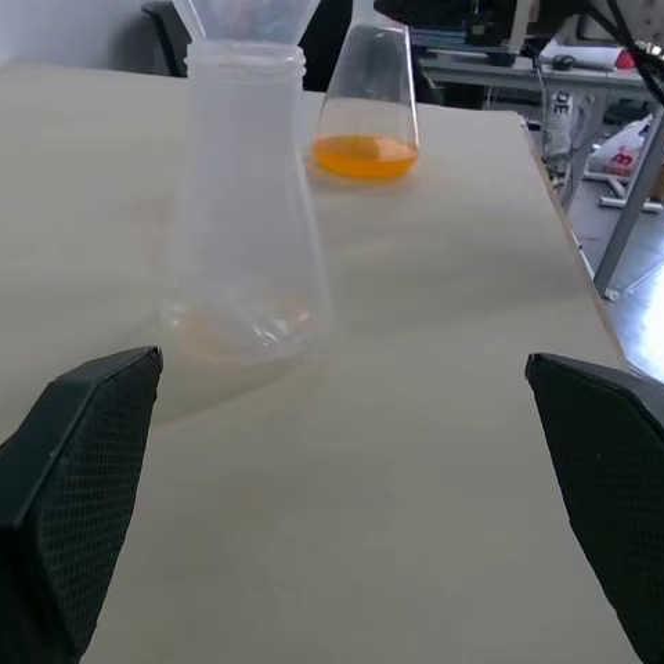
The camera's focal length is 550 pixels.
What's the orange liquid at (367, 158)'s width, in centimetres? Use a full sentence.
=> The true width of the orange liquid at (367, 158) is 3.3 centimetres.
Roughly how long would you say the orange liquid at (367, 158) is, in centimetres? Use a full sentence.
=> The overall length of the orange liquid at (367, 158) works out to 8.5 centimetres.
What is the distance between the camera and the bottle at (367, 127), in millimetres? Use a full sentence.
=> From the lens, the bottle at (367, 127) is about 423 millimetres away.
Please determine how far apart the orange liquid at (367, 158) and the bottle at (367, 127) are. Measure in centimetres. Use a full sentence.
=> The vector from the orange liquid at (367, 158) to the bottle at (367, 127) has a length of 2.4 centimetres.
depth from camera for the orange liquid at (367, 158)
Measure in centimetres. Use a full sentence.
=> From the viewpoint of this photo, the orange liquid at (367, 158) is 43.7 centimetres away.
